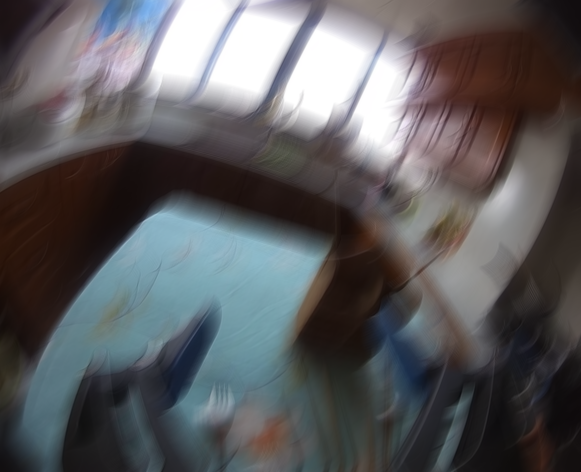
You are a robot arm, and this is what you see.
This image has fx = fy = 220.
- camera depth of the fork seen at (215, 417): 16.1cm
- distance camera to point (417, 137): 146.3cm
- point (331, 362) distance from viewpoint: 28.4cm
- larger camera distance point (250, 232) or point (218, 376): Point (250, 232)
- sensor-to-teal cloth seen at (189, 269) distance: 35.2cm
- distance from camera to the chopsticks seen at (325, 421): 19.9cm
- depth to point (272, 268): 44.6cm
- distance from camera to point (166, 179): 112.0cm
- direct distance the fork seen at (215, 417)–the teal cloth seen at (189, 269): 24.7cm
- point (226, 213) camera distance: 120.4cm
